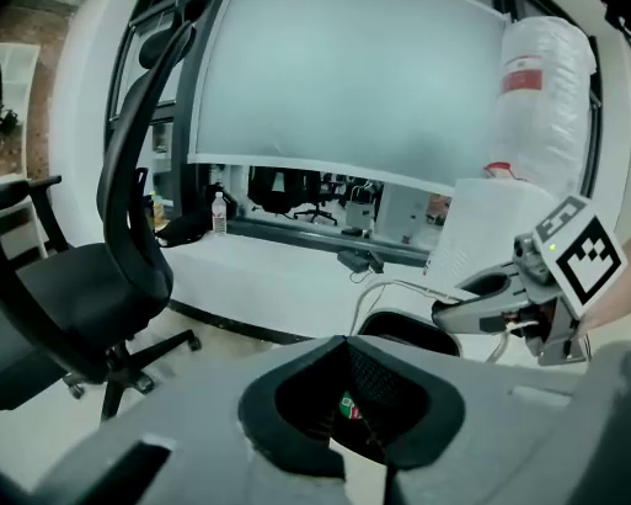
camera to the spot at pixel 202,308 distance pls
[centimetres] 85.5
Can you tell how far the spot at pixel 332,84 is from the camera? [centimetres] 67.1
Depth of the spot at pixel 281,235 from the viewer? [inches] 38.2
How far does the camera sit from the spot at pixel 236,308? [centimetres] 80.3
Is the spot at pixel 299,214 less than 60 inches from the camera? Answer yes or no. Yes
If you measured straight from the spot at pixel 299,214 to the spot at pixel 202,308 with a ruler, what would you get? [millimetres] 698
